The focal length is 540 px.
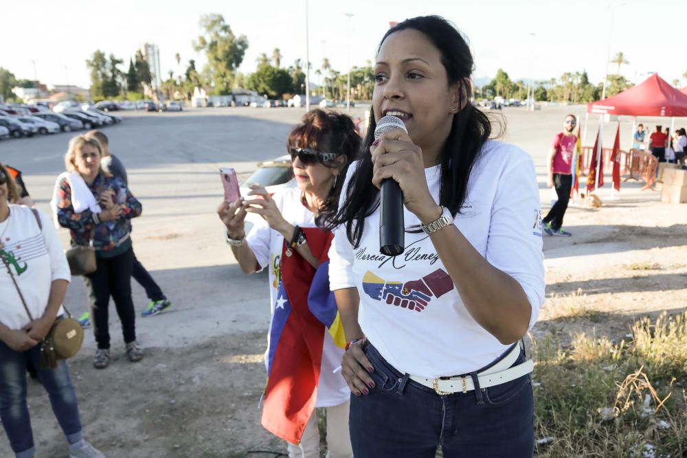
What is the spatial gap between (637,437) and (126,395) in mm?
3683

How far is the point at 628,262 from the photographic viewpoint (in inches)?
288

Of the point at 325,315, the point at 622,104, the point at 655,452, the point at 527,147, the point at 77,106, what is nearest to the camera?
the point at 325,315

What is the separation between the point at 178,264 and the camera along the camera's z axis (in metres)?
8.05

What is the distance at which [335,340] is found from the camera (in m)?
2.53

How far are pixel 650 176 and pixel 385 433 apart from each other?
1498 cm

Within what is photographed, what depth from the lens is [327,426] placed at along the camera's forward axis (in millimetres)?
2740

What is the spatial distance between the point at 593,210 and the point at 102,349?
32.6 feet

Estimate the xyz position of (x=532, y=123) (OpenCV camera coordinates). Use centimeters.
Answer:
(1360, -758, 3891)

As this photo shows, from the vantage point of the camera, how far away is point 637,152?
51.1ft

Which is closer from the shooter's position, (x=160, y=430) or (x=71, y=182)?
(x=160, y=430)

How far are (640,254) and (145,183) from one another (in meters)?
13.1

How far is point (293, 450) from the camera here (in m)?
2.77

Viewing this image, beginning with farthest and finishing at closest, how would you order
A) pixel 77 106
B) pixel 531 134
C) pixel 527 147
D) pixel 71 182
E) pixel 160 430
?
pixel 77 106, pixel 531 134, pixel 527 147, pixel 71 182, pixel 160 430

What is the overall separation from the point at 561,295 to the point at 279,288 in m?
4.43

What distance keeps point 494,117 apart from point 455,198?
0.51 meters

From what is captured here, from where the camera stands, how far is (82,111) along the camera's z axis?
4903 cm

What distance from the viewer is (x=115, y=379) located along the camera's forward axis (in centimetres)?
468

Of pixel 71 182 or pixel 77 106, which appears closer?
pixel 71 182

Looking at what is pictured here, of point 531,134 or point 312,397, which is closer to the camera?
point 312,397

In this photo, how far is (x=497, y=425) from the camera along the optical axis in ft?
5.33

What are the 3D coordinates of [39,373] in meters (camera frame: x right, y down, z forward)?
(-1.92, 0.91, 3.40)

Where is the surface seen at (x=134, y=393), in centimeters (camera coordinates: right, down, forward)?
(-172, 135, 442)
